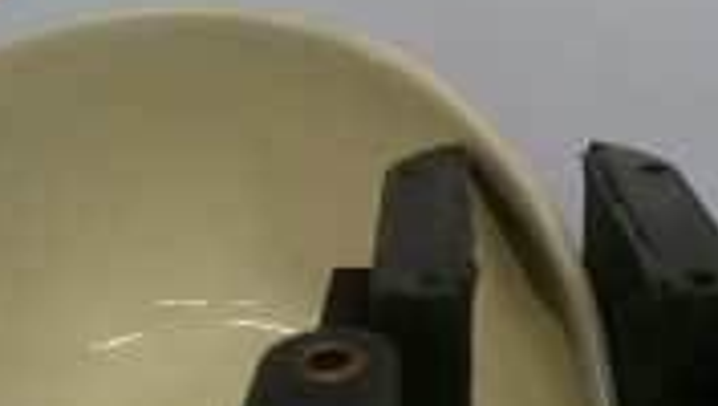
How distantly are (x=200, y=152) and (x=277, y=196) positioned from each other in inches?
0.59

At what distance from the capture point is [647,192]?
89 millimetres

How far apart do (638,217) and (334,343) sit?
0.03 meters

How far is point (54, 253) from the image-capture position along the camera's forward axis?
160 millimetres

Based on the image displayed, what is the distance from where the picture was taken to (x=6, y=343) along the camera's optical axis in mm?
163

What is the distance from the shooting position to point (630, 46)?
25.8 cm

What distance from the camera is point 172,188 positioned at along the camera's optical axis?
0.16 m

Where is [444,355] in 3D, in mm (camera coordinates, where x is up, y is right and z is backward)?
(-13, 7, -76)

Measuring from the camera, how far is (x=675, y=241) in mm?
79

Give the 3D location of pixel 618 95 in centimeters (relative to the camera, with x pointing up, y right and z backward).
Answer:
(3.1, 7.6, -24.9)

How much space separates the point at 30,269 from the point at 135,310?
0.81 inches

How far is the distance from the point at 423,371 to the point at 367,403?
12 millimetres

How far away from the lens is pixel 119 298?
0.17m

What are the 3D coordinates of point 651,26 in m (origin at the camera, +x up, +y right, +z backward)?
(0.054, 0.090, -0.262)

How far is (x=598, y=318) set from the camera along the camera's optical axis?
0.09 meters

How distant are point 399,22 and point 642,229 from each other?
0.634ft

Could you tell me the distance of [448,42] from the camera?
0.26 metres

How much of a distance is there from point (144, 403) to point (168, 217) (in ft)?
0.13
